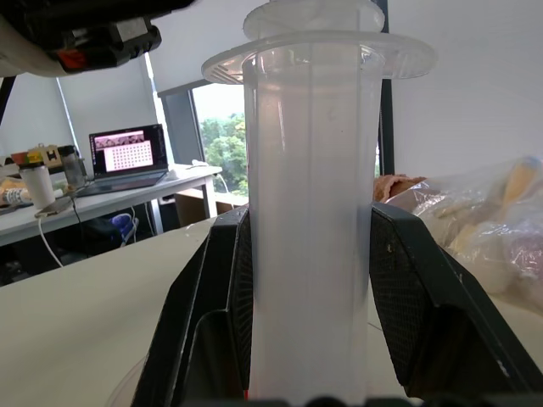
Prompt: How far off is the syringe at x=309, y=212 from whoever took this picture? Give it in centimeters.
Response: 8.2 cm.

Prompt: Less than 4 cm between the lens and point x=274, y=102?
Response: No.

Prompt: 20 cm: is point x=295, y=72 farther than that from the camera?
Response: No.

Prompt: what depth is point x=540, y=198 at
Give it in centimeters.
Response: 34.3 cm.

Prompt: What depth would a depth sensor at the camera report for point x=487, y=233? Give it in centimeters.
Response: 30.8 cm.

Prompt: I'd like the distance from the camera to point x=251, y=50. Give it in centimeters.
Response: 8.1 cm.

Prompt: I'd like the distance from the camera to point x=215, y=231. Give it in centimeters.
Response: 8.0 cm.

